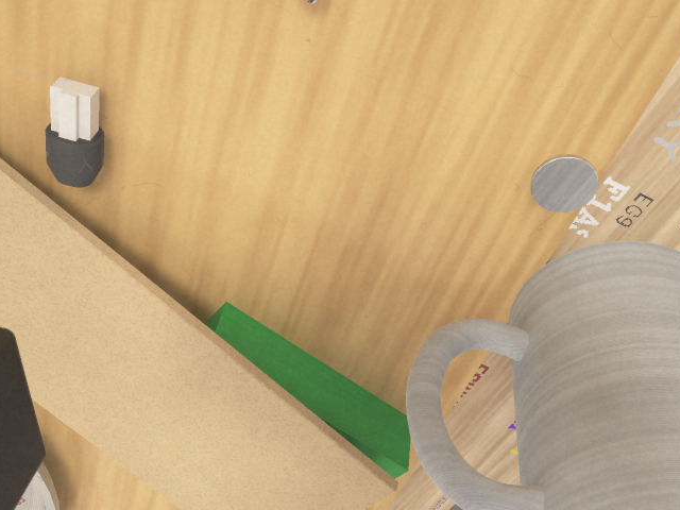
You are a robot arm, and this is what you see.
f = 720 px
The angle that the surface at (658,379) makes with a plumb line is 0°.
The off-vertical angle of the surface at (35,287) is 80°.
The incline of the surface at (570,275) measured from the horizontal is 90°.
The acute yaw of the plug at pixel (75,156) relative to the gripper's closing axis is 75°.
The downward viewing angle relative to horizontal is 51°.
